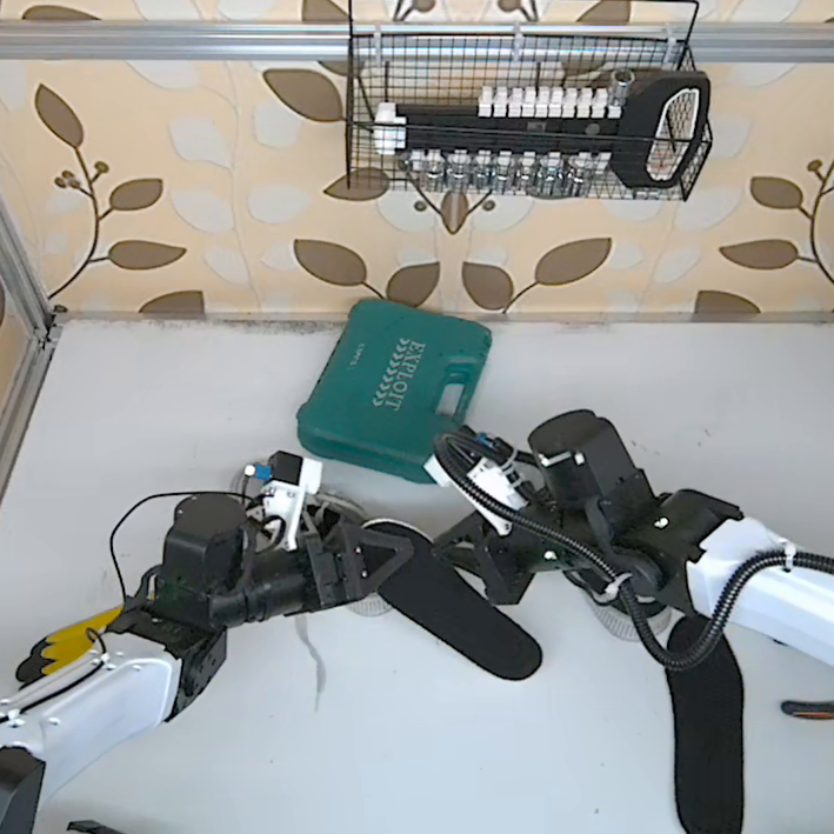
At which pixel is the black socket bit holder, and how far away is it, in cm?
(655, 132), 85.8 cm
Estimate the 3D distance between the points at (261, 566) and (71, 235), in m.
0.632
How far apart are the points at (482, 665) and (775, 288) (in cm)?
71.7
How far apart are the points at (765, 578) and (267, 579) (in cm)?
39.3
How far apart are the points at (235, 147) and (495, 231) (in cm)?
35.0
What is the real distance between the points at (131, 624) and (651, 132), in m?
0.661
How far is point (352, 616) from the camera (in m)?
0.943
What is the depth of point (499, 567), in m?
0.722
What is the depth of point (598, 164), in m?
0.889
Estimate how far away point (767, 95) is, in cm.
99.1
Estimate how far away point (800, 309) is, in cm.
125.5
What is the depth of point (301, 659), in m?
0.919
